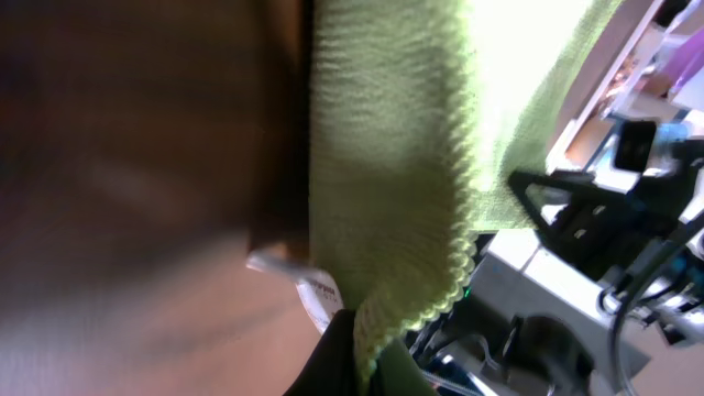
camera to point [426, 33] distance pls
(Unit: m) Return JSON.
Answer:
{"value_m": 0.071}
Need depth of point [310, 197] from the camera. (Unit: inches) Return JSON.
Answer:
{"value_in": 3.9}
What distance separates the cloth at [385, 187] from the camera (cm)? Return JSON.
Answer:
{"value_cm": 8.8}
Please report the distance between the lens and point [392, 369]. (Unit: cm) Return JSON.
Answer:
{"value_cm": 6.3}
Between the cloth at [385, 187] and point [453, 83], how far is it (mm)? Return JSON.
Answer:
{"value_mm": 28}
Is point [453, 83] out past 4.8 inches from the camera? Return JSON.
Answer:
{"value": false}
